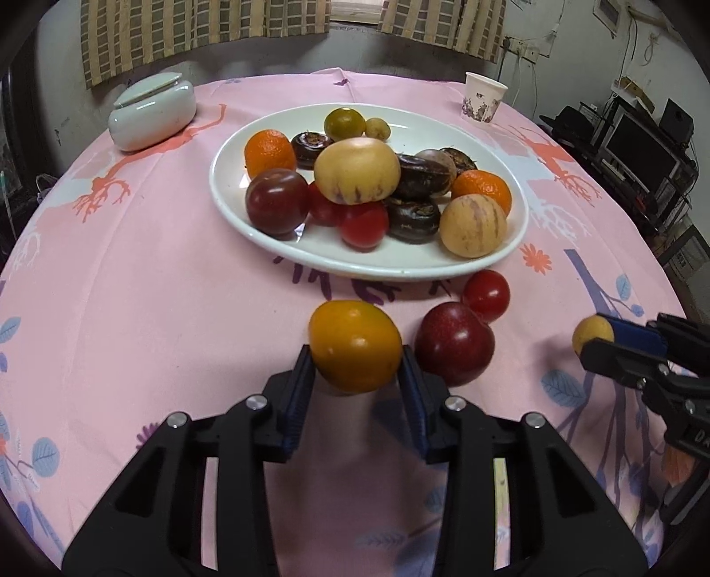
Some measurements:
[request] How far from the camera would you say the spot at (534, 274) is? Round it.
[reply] The camera is 18 centimeters from the spot at (534, 274).
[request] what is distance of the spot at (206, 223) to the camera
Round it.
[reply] Approximately 18 centimeters.
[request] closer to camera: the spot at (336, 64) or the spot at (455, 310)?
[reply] That would be the spot at (455, 310).
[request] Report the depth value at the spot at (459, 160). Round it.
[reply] That's 21 centimeters.
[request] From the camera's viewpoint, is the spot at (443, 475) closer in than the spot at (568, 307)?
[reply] Yes.
